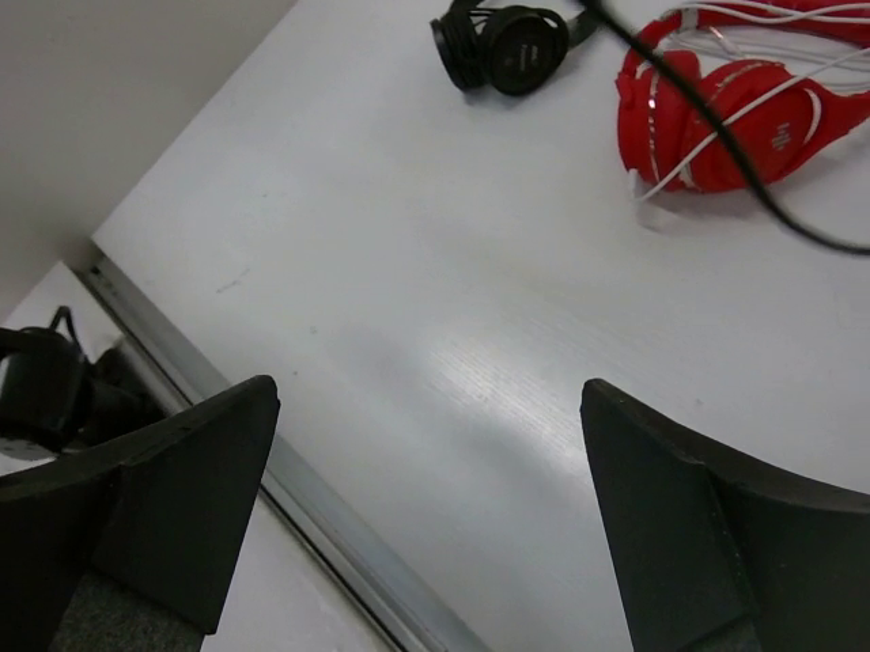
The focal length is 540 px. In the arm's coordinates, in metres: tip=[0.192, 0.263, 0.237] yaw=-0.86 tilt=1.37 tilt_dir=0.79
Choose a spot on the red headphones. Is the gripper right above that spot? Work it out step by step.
Red headphones: at (808, 116)
Where the gripper would land: (574, 506)
Offset right in the picture ~ 0.176 m
Offset up in the picture ~ 0.211 m
Picture right, in the arm's axes = (cos(yaw), sin(yaw)) = (cos(-0.86), sin(-0.86)) = (0.652, -0.758)
Picture up, in the arm's axes = (-sin(yaw), cos(yaw)) = (0.758, 0.652)
Move = offset right * picture right + offset up * picture up = 0.176 * (0.652, -0.758) + 0.211 * (0.758, 0.652) = (0.275, 0.004) m
Target = tip + move = (0.192, 0.263) + (0.275, 0.004) = (0.467, 0.267) m
Distance to move = sqrt(0.275**2 + 0.004**2) = 0.275 m
Lined up (within 0.02 m)? 0.275 >= 0.02, so no
